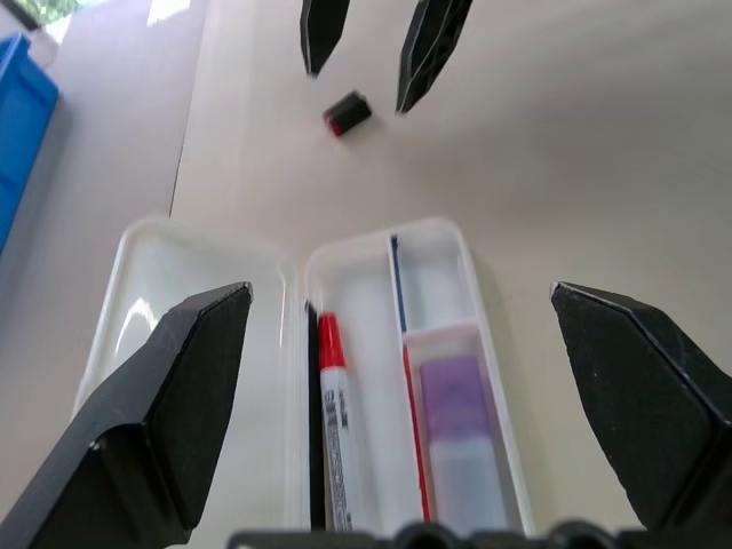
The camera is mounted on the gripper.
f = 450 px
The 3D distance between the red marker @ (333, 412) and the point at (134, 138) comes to 33.5 cm.
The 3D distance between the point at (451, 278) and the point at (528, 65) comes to 16.1 cm.
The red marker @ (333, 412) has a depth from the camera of 20.2 cm.
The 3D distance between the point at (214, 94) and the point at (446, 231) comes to 27.3 cm.
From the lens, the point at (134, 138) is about 40.5 cm away.
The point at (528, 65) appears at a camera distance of 28.8 cm.
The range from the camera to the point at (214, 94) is 39.9 cm.
